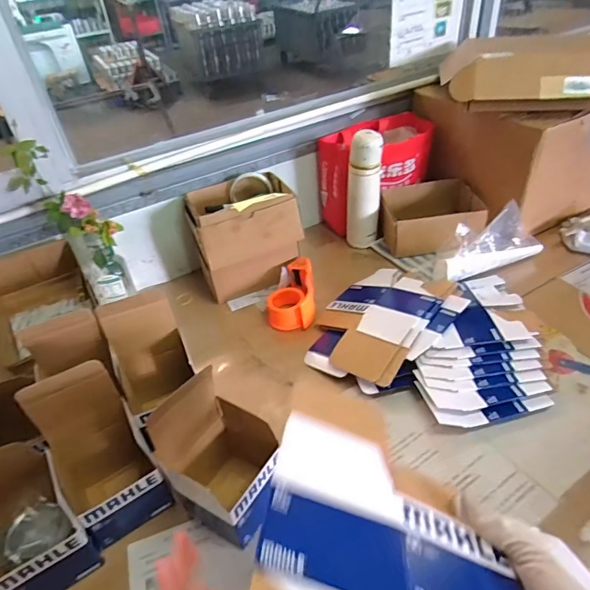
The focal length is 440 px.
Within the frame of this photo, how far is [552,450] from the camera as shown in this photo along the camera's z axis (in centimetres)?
58.7

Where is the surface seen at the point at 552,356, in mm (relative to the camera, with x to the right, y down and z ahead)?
(410, 98, 696)

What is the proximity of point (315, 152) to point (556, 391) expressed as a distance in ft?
2.149

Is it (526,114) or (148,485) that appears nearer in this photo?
(148,485)

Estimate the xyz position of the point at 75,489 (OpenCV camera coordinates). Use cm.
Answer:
(-28.6, 25.3, 57.1)

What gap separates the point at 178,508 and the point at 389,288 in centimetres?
49.8

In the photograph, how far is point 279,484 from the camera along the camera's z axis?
299 mm

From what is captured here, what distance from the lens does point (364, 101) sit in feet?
3.018

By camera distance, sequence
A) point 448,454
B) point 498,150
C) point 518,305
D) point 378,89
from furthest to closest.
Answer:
point 378,89 → point 498,150 → point 518,305 → point 448,454

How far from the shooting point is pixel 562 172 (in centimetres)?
85.1

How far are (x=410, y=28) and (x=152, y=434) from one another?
0.910 m

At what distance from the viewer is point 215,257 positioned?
0.805 metres

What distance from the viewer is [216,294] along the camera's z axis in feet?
2.838

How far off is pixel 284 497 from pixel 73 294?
2.172ft

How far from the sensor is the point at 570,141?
2.649ft

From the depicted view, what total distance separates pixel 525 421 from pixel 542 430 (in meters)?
0.023

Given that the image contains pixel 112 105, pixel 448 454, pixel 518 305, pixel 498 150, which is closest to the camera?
pixel 448 454

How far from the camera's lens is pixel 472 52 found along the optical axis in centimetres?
85.2

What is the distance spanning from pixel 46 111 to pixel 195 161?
0.844ft

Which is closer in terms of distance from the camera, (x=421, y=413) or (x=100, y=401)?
(x=100, y=401)

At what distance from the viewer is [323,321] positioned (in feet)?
2.592

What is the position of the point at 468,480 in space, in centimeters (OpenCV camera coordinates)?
(22.9, 24.5, 57.7)

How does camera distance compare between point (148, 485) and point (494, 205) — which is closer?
point (148, 485)
